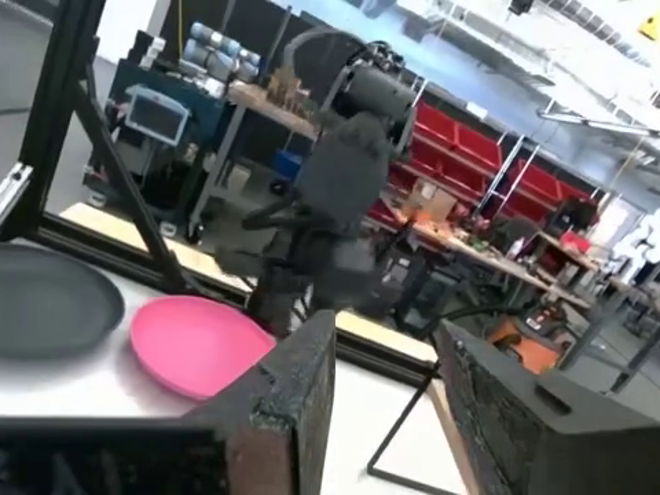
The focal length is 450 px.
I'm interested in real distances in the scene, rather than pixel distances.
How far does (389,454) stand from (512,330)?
2.483 meters

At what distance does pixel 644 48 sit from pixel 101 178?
4.261 meters

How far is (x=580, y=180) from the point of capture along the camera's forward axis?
432.7 cm

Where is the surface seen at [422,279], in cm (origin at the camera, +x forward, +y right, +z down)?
(283.8, 59.3, 20.6)

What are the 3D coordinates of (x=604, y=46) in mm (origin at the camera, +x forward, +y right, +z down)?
(3941, 2468, -1812)

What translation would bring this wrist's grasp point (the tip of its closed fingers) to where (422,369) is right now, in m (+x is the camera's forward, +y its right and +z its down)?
(0.649, 0.147, 0.189)

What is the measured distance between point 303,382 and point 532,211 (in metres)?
4.325

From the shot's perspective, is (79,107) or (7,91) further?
(7,91)

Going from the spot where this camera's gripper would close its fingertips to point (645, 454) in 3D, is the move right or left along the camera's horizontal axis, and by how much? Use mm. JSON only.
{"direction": "right", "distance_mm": 18}

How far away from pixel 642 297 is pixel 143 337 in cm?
337.1

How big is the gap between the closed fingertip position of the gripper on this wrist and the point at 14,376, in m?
0.438

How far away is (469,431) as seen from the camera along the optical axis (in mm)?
84

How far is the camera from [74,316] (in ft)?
1.642

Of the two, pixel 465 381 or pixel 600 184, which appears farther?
pixel 600 184

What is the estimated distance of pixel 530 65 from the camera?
416.0 cm

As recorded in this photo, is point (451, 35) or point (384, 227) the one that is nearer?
point (384, 227)

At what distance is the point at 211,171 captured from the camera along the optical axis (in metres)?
2.626

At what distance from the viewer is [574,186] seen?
14.240 ft

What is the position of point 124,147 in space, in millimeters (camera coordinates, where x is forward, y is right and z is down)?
(2457, -1129, -548)

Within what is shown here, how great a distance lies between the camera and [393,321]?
113.83 inches

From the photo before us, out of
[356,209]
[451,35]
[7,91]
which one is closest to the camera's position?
[356,209]

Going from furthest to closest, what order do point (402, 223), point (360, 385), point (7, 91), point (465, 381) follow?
point (7, 91), point (402, 223), point (360, 385), point (465, 381)

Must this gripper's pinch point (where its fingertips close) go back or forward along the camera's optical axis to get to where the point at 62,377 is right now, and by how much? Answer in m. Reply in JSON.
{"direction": "forward", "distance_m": 0.322}

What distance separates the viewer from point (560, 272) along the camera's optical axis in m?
3.551

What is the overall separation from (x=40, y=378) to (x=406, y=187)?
3514mm

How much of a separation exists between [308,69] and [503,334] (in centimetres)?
248.7

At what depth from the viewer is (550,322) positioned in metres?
2.888
